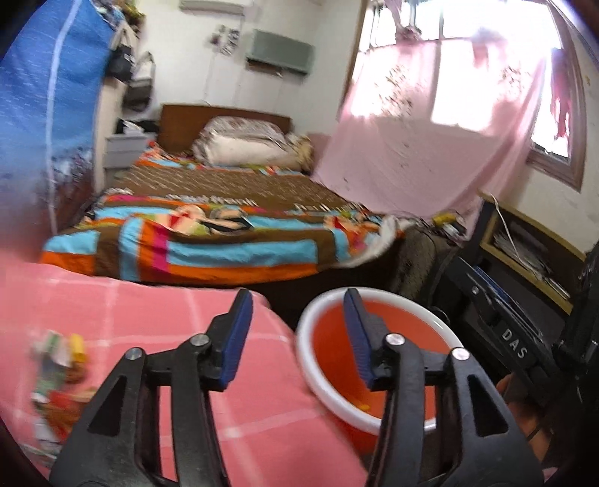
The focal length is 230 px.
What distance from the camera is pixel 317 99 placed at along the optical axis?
1966 millimetres

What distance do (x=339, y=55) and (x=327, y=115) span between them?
648 mm

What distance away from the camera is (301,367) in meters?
0.225

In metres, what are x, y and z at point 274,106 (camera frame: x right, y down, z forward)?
(-0.229, -1.468, 2.258)

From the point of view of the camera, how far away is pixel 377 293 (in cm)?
39.0

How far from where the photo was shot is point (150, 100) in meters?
1.669

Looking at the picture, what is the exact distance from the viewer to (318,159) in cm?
195.2

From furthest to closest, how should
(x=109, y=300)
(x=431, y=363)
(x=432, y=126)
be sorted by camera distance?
(x=432, y=126), (x=109, y=300), (x=431, y=363)

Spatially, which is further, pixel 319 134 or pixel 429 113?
pixel 319 134

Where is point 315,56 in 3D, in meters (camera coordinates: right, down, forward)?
(0.221, -2.031, 1.971)

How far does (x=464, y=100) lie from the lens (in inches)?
29.20

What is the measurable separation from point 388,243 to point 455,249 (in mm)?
250

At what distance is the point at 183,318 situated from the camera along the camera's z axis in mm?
217

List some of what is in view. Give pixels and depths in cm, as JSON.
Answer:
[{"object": "striped quilt", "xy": [225, 239], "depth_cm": 55.9}, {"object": "pink checked cloth", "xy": [150, 311], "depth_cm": 20.9}]

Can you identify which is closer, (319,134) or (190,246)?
(190,246)

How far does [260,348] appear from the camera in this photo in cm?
22.1

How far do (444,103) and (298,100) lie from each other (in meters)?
1.855

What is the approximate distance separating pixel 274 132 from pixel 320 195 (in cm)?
95.2
